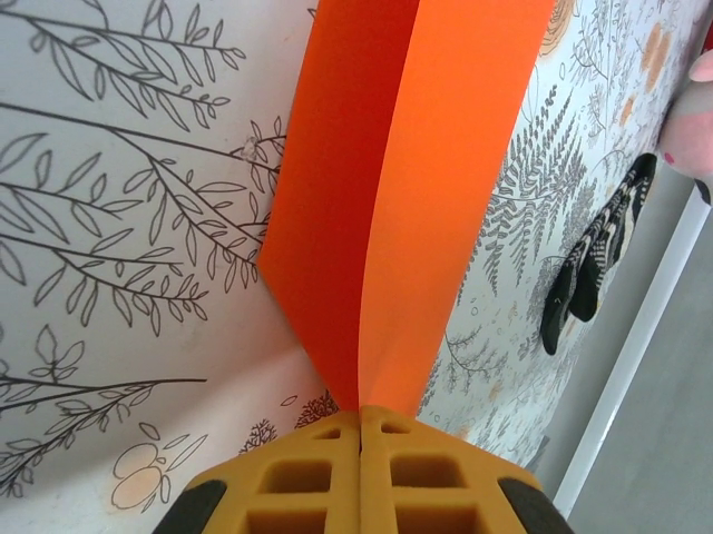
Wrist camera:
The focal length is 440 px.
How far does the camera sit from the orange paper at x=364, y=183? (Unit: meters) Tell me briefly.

Maybe 0.075 metres.

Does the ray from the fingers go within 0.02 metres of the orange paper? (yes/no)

No

